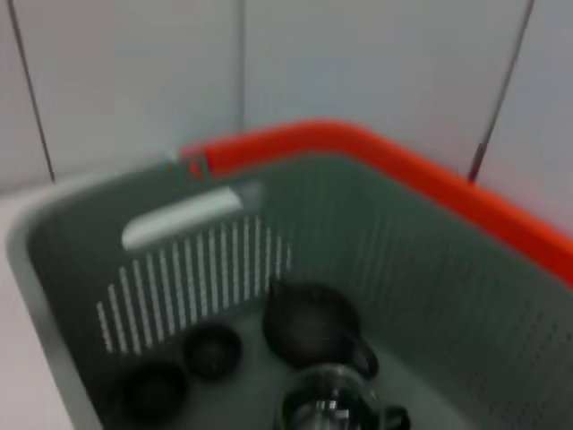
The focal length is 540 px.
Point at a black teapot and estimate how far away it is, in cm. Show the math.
Location: (311, 322)
Opposite edges: (263, 318), (359, 333)
Span in the image = √((359 - 263)² + (333 - 318)²) = 97 px
Real span ≈ 8.3 cm
Distance = focal length · real span / span in the image = 540 · 8.3 / 97 = 46.2 cm
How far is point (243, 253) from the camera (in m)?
0.430
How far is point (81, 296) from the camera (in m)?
0.347
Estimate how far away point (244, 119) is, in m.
0.725
